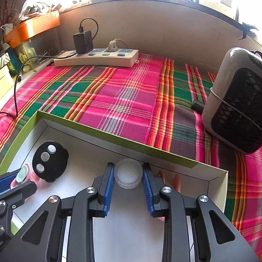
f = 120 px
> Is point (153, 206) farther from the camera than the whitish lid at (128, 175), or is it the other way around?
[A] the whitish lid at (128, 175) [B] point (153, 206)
A
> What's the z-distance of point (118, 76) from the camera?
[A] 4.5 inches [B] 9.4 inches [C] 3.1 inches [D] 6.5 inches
B
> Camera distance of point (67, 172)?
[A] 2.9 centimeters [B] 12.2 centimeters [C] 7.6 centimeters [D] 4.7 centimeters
B
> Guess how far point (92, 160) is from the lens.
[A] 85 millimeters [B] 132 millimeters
B
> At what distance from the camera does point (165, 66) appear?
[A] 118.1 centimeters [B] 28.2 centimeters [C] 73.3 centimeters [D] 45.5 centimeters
B
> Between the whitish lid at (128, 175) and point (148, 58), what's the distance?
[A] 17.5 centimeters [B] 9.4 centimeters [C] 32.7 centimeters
C
